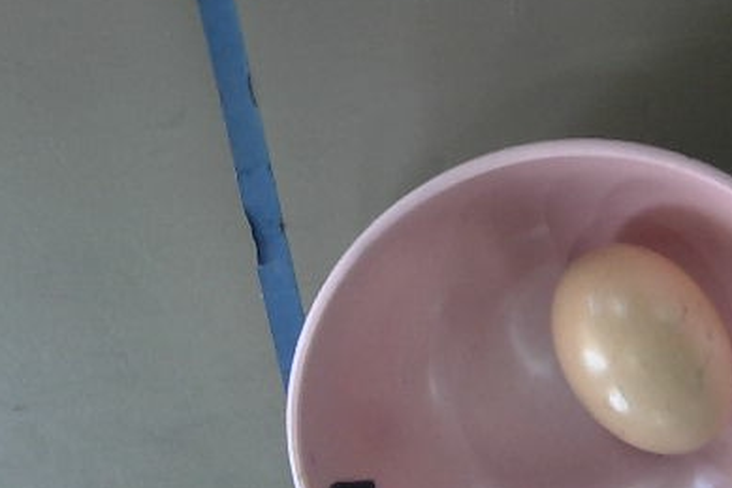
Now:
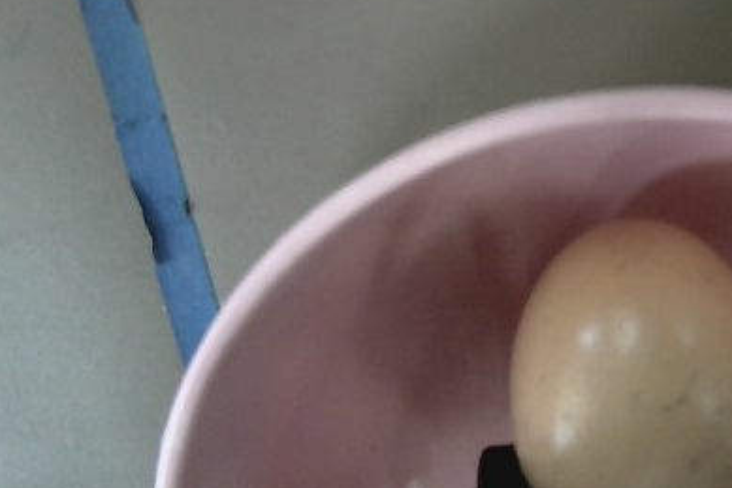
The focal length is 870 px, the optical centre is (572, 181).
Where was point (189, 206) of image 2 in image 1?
[283, 225]
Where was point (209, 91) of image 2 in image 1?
[300, 149]
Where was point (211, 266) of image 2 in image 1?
[295, 266]
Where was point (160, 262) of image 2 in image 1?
[261, 264]
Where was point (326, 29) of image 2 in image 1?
[378, 109]
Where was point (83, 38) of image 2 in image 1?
[219, 116]
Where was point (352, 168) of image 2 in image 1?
[392, 199]
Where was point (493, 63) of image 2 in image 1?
[485, 130]
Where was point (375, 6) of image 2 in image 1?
[410, 95]
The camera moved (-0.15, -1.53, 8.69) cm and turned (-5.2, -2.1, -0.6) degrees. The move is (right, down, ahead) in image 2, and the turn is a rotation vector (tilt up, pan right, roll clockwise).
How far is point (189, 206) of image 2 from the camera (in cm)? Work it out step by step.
Same point in image 1: (283, 225)
Lens distortion: small
Corrected for the turn = (283, 225) rotated by (5.2, 2.1, 0.6) degrees = (318, 143)
Disparity in x = 318 − 189 = 129 px
Pixels from centre = 318 − 572 = -254 px
Depth = (focal length × move right − pixels from centre × move ahead) ÷ disparity = (870 × (-0.15) − (-254) × 8.69) ÷ 129 = (-130.5 − (-2207.26)) ÷ 129 = 2076.76 ÷ 129 = 16.1 cm
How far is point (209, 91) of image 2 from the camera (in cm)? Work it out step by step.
Same point in image 1: (300, 149)
Lens distortion: small
Corrected for the turn = (300, 149) rotated by (5.2, 2.1, 0.6) degrees = (333, 68)
Disparity in x = 333 − 209 = 124 px
Pixels from centre = 333 − 572 = -239 px
Depth = (focal length × move right − pixels from centre × move ahead) ÷ disparity = (870 × (-0.15) − (-239) × 8.69) ÷ 124 = (-130.5 − (-2076.91)) ÷ 124 = 1946.41 ÷ 124 = 15.7 cm
